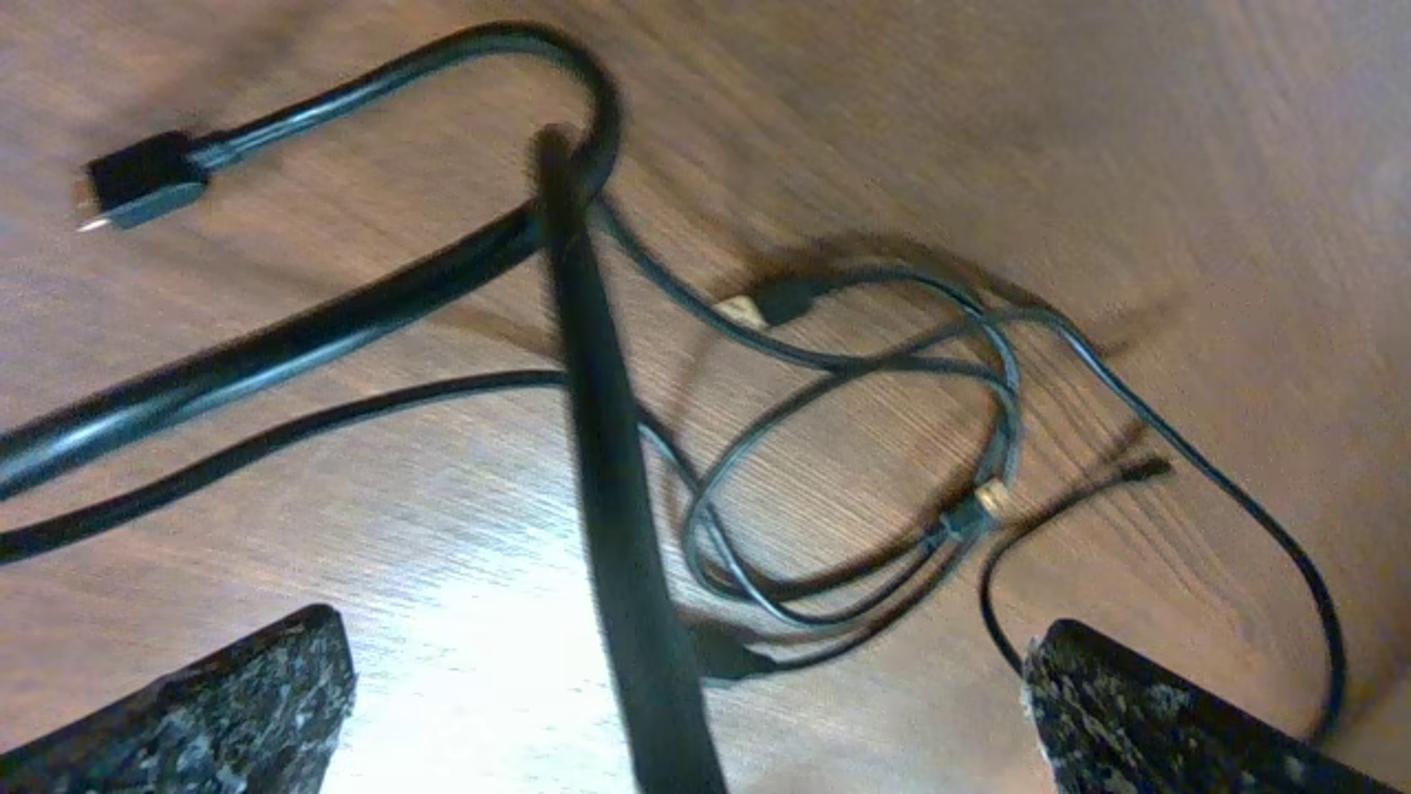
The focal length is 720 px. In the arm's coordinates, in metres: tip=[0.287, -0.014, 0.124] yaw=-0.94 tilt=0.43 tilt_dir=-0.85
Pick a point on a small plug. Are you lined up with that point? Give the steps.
Small plug: pixel (144, 184)
Going straight down, the gripper lands at: (507, 336)
Error right in the image ≈ -0.075 m
Error up in the image ≈ 0.048 m
Image right, in the arm's axes = (cos(yaw), sin(yaw)) = (cos(-0.94), sin(-0.94)) = (0.590, -0.808)
Image up, in the arm's axes = (-sin(yaw), cos(yaw)) = (0.808, 0.590)
Move = error right * image right + error up * image up = -0.075 * (0.590, -0.808) + 0.048 * (0.808, 0.590) = (-0.005, 0.089) m
New position = tip + move = (0.287, -0.014) + (-0.005, 0.089) = (0.282, 0.075) m
Distance to move = sqrt((-0.005)^2 + 0.089^2) = 0.089 m
Lined up (within 0.02 m)? 0.089 >= 0.02, so no
